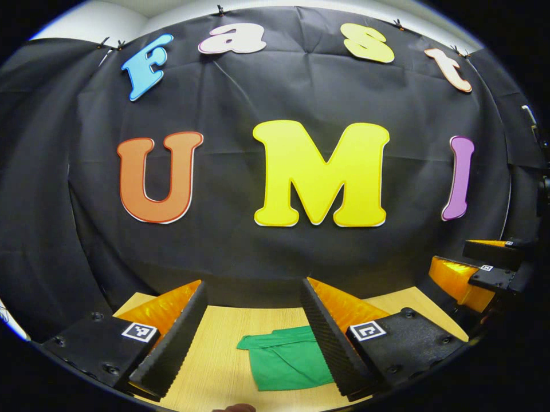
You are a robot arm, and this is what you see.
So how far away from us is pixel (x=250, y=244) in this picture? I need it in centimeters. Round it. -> 34 centimeters
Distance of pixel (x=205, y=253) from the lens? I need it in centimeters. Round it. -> 33 centimeters
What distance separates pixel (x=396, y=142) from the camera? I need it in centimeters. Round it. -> 33 centimeters
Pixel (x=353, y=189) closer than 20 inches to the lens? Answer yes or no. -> yes
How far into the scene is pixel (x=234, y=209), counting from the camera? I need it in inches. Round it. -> 13 inches
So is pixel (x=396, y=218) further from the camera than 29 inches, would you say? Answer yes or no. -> no
